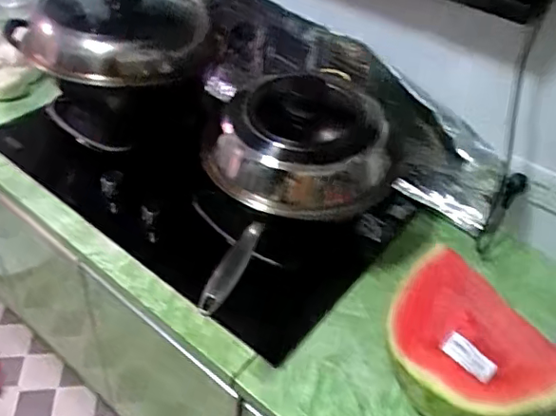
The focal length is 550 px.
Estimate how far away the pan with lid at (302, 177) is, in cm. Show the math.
Opposite edges: (197, 301), (392, 172)
Physical size ≈ 36.9 cm
Apparent size = sqrt((392 - 197)^2 + (301 - 172)^2) = 234 px
Depth = focal length * physical size / apparent size = 550 * 36.9 / 234 = 86.7 cm
